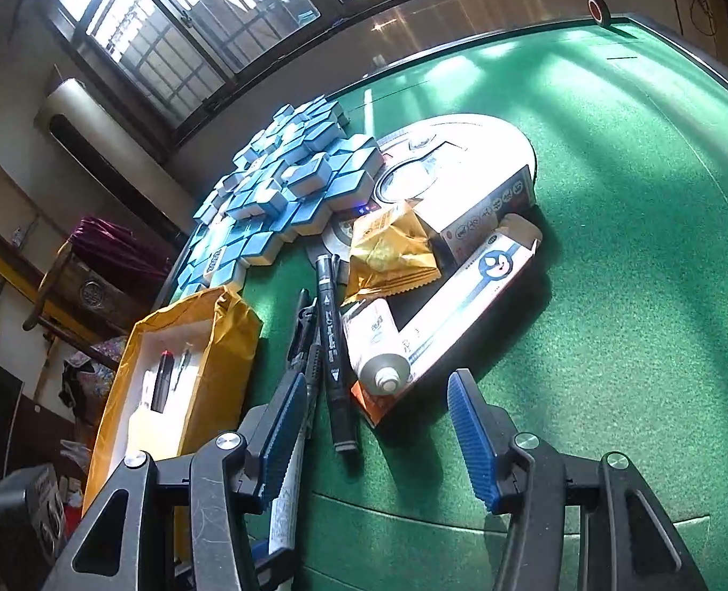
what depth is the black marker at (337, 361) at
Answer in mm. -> 193
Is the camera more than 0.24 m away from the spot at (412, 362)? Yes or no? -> no
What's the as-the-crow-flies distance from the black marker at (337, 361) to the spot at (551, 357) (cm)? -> 12.0
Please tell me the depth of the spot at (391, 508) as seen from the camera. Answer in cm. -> 14.2
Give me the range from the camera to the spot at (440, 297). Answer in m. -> 0.177
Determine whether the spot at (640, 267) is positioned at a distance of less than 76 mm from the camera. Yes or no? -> no
